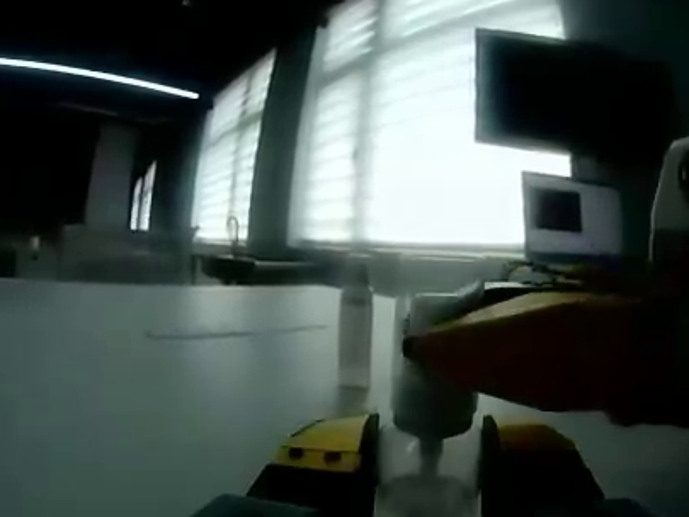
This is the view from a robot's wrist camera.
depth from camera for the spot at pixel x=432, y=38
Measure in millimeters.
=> about 1629 millimeters
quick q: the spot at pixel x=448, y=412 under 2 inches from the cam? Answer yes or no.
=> no
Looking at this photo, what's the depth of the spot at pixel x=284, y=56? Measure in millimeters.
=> about 2795 millimeters
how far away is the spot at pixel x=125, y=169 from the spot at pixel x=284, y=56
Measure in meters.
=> about 3.36 meters
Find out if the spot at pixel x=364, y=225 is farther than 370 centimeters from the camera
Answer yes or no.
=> no
